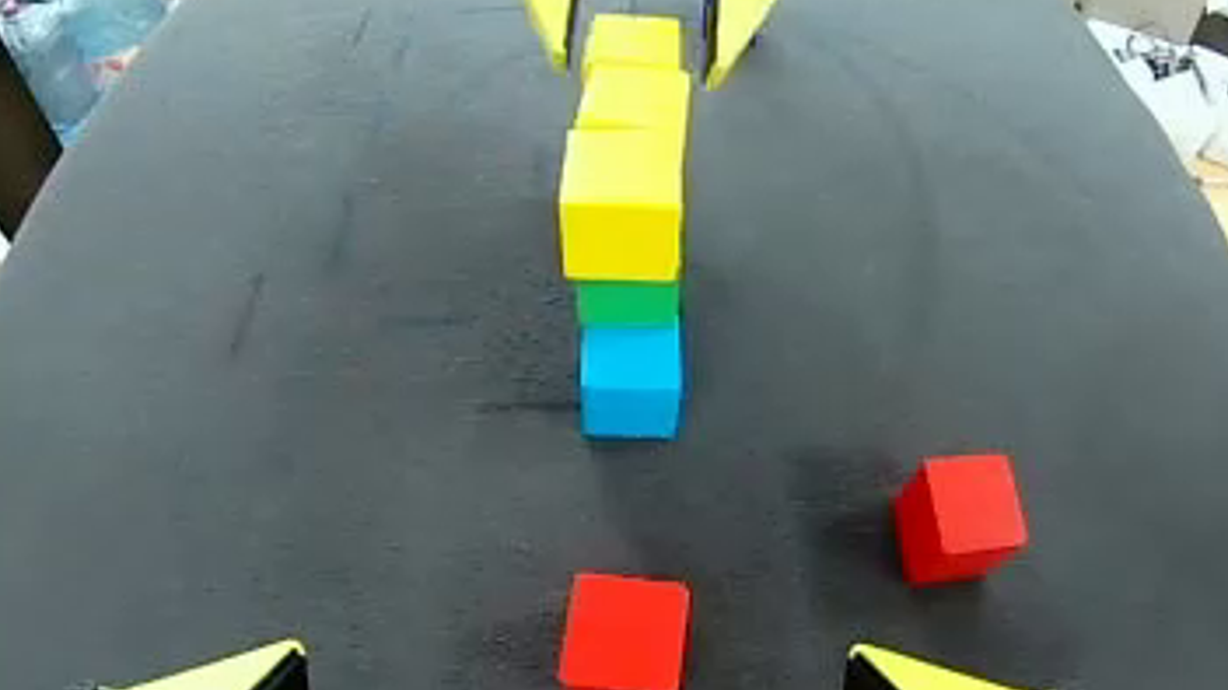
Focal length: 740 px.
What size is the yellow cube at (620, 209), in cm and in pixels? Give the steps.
True span: about 4.0 cm
Edges: (620, 131), (620, 278)
Apparent span = 278 - 131 = 147 px
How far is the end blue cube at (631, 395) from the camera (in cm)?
23.8
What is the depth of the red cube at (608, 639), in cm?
18.7
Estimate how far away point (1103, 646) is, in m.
0.191
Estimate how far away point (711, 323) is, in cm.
26.6
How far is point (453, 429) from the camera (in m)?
0.248
